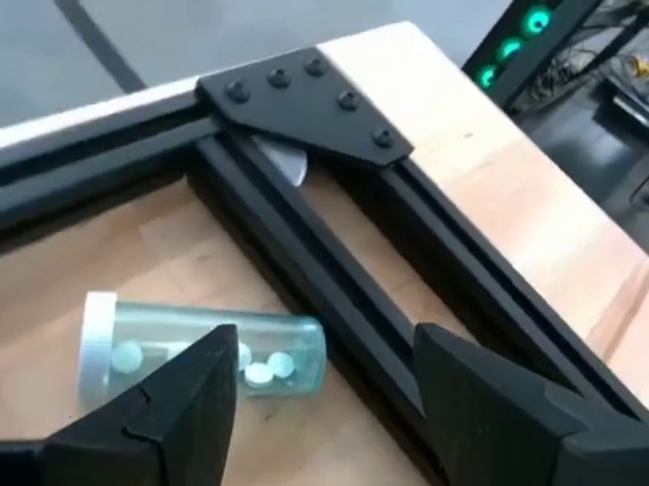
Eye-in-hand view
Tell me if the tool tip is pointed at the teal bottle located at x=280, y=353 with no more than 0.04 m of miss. yes
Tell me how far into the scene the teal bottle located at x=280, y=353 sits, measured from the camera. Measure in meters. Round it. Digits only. 0.13
